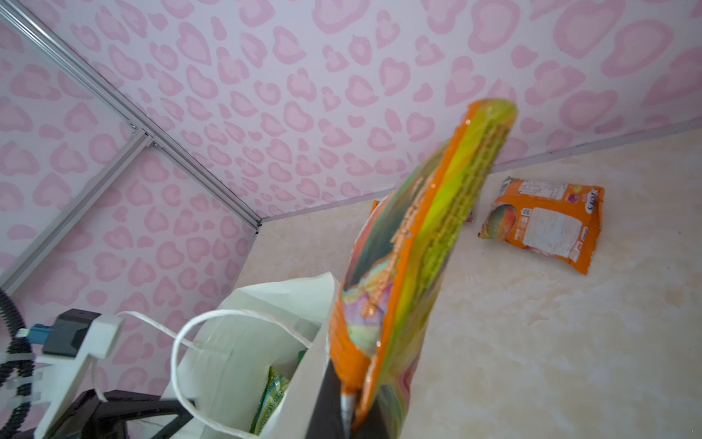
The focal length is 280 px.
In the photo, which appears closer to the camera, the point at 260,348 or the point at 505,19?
the point at 260,348

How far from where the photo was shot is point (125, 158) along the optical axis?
64.9 centimetres

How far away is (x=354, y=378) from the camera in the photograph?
0.073 m

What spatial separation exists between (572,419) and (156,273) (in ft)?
2.819

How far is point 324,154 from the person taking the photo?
0.671 m

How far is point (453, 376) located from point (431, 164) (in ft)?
1.351

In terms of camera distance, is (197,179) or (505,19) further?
(197,179)

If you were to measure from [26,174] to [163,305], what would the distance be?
0.382 meters

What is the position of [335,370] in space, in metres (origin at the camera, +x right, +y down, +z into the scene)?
(-0.005, 0.043, 0.085)

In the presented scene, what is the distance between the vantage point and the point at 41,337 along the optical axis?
224mm

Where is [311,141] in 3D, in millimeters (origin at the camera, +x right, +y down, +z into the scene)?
(-95, -174, 650)

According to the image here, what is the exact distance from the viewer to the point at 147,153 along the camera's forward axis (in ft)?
2.365

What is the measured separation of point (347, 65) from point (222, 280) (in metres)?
0.697

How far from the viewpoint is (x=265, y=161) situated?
74.2 cm

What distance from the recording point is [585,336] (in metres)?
0.351

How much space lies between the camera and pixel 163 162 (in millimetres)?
750

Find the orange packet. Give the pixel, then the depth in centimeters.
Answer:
(400, 265), 6.7 centimeters

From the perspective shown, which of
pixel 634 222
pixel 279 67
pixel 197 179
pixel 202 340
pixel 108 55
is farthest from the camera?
pixel 197 179
